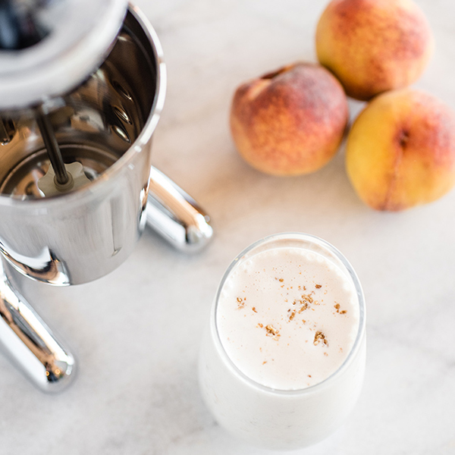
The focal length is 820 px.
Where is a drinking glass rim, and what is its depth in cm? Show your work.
Position in the image: (360, 312)
Endpoints: (287, 394), (304, 233)
Apparent size = sqrt((304 - 287)^2 + (394 - 233)^2) = 162 px
Real size: about 7.7 cm
Distance from the camera = focal length * real size / apparent size = 820 * 7.7 / 162 = 39.0 cm
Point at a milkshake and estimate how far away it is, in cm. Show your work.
Position in the image: (284, 343)
Endpoints: (268, 447), (302, 235)
Apparent size = sqrt((302 - 268)^2 + (447 - 235)^2) = 215 px
Real size: about 10.5 cm
Distance from the camera = focal length * real size / apparent size = 820 * 10.5 / 215 = 40.0 cm
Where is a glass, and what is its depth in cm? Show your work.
Position in the image: (276, 404)
Endpoints: (262, 447), (314, 237)
Apparent size = sqrt((314 - 262)^2 + (447 - 237)^2) = 216 px
Real size: about 10.6 cm
Distance from the camera = focal length * real size / apparent size = 820 * 10.6 / 216 = 40.2 cm
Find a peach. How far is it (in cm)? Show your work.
Position in the image: (290, 119)
Endpoints: (236, 146), (343, 92)
Apparent size = sqrt((343 - 236)^2 + (146 - 92)^2) = 120 px
Real size: about 7.2 cm
Distance from the camera = focal length * real size / apparent size = 820 * 7.2 / 120 = 49.2 cm
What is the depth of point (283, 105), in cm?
48.8
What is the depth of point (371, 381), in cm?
48.0
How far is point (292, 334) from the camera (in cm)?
39.4
